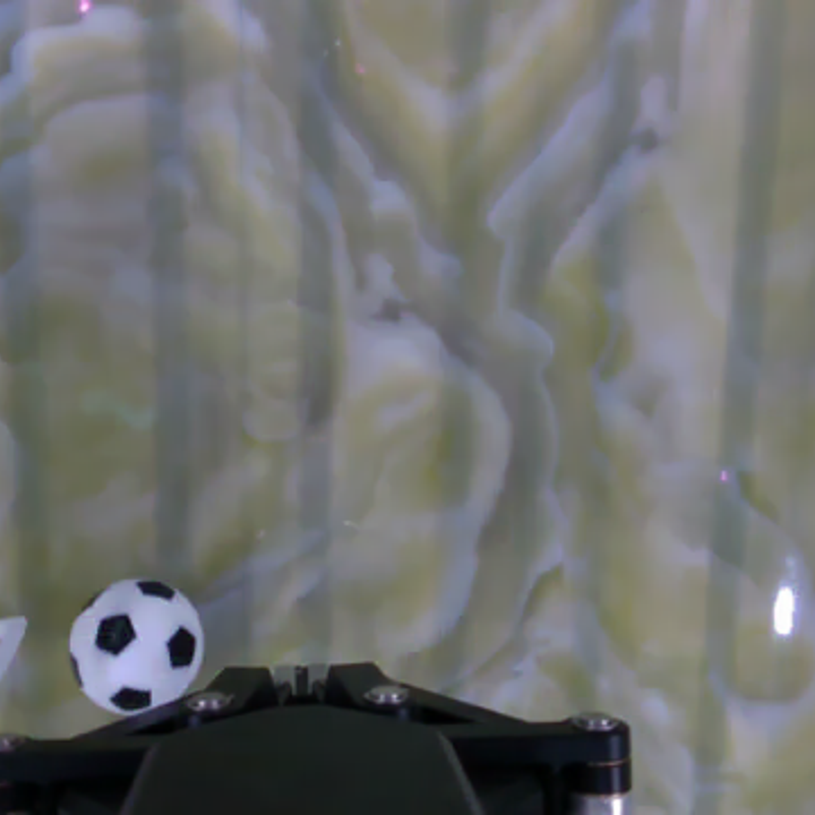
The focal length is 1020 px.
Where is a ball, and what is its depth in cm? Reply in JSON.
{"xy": [139, 644], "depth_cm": 26.2}
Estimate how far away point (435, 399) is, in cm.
28.3
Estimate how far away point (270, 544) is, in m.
0.289
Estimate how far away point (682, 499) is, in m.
0.288
